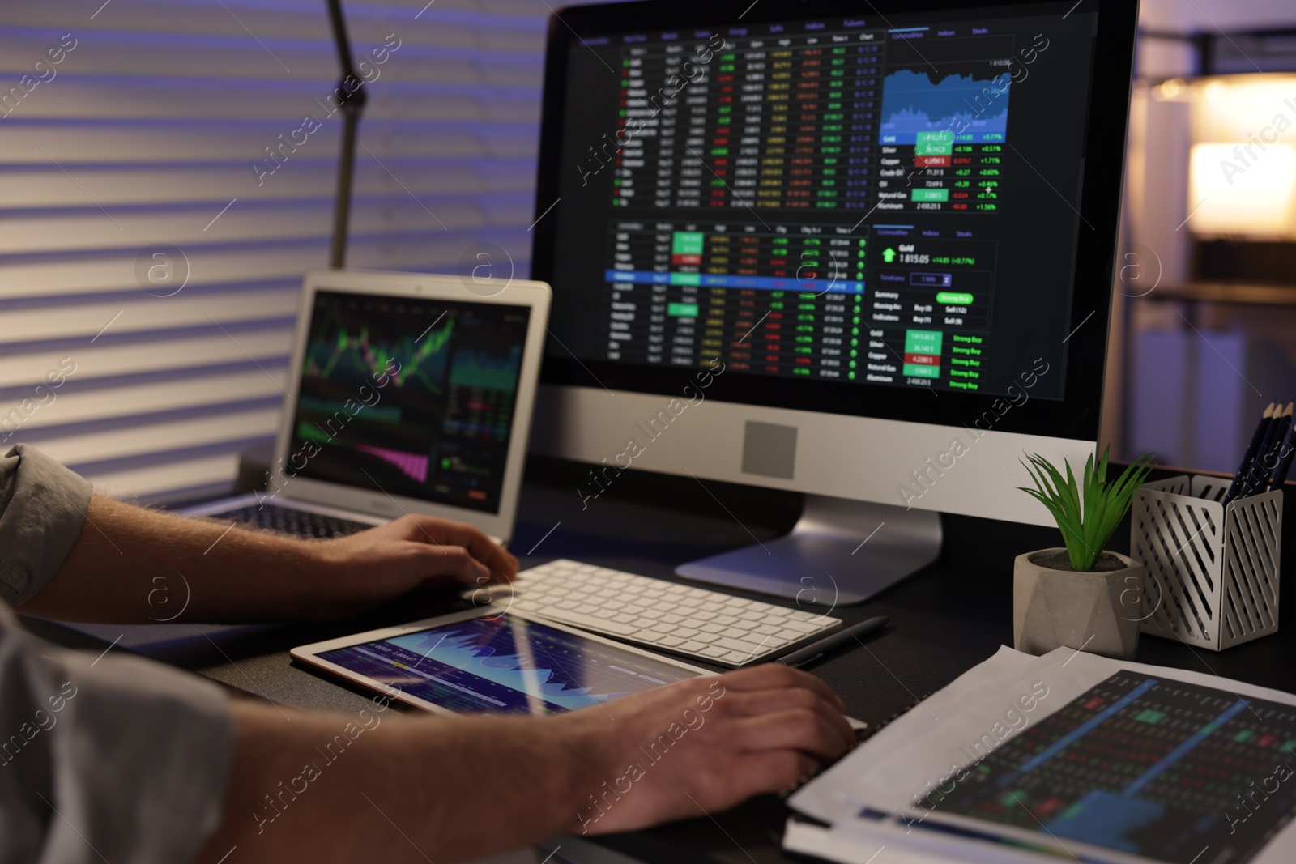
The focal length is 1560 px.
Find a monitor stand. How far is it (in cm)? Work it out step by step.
Position in the image: (831, 552)
Edge pixels: (680, 576), (940, 534)
Size in the image = sqrt((940 - 680)^2 + (576 - 534)^2) = 263 px
Physical size ≈ 17.7 cm
Distance from the camera = focal length * physical size / size in the image = 1560 * 17.7 / 263 = 105.0 cm
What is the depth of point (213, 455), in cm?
138.6
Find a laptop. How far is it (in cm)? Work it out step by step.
Position in the image: (402, 404)
Edge pixels: (252, 524), (547, 285)
Size in the image = sqrt((547 - 252)^2 + (524 - 285)^2) = 380 px
Physical size ≈ 27.1 cm
Distance from the camera = focal length * physical size / size in the image = 1560 * 27.1 / 380 = 111.3 cm
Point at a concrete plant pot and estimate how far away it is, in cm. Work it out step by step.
Position in the image: (1076, 606)
Edge pixels: (1012, 602), (1142, 615)
Size in the image = sqrt((1142 - 1012)^2 + (615 - 602)^2) = 131 px
Physical size ≈ 7.0 cm
Distance from the camera = focal length * physical size / size in the image = 1560 * 7.0 / 131 = 83.4 cm
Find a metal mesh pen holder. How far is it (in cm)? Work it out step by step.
Position in the image: (1207, 561)
Edge pixels: (1179, 475), (1234, 644)
Size in the image = sqrt((1234 - 1179)^2 + (644 - 475)^2) = 178 px
Physical size ≈ 10.1 cm
Distance from the camera = focal length * physical size / size in the image = 1560 * 10.1 / 178 = 88.5 cm
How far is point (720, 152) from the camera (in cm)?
103.3
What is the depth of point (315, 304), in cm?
118.1
